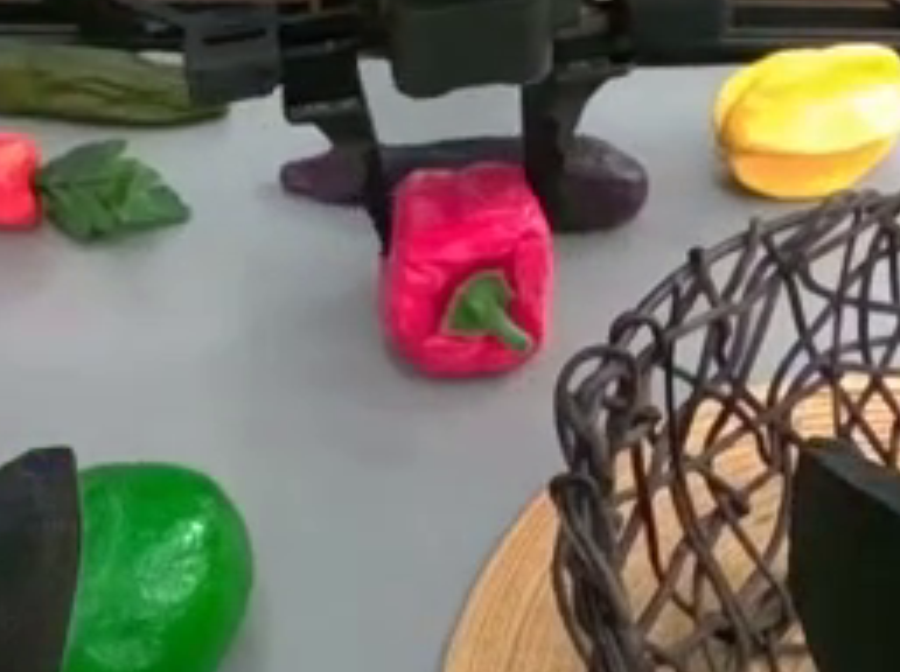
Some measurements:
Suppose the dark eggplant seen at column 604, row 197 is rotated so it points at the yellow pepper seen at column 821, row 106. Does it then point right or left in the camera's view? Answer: right
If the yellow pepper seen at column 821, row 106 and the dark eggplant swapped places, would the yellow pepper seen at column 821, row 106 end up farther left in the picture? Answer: yes
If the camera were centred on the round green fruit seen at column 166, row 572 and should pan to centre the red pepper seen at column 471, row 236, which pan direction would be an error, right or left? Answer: left
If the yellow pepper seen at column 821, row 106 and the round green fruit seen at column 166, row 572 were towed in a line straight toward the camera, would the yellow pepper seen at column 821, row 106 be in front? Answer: no
